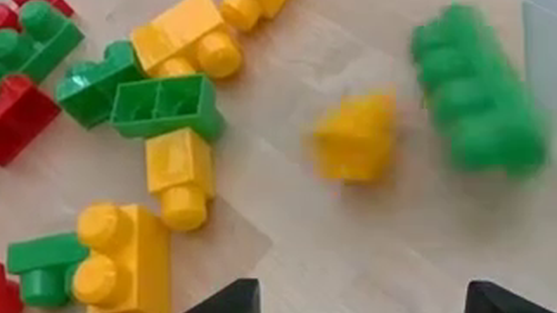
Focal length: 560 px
Distance between the yellow block at column 357, row 139 and the loose green block at column 480, row 90 please
[cm]

6.6 centimetres

Is the breadth of the yellow block at column 357, row 139 smaller than 2 centimetres? Reply YES or NO.

NO

How far off is the loose green block at column 480, row 90 from whoever took this picture (cm)?

27.8 centimetres

